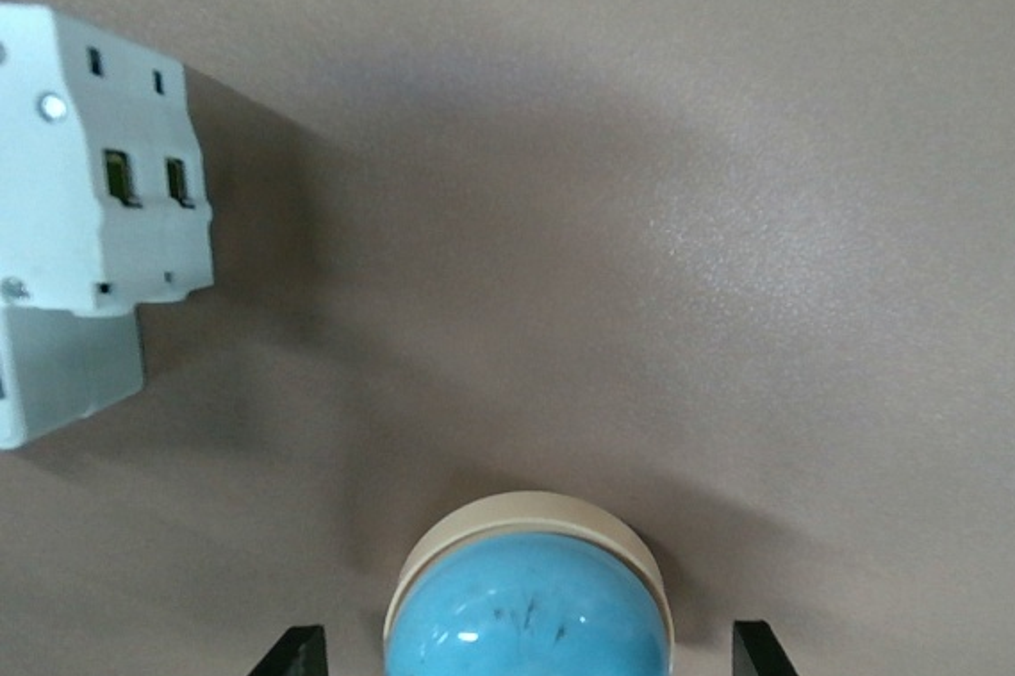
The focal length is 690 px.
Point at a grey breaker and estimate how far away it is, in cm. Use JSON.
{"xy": [81, 295], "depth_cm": 10.7}
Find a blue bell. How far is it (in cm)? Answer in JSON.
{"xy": [528, 653], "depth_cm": 12.3}
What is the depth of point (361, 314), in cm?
14.1
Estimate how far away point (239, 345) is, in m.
0.142
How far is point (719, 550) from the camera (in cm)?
15.7
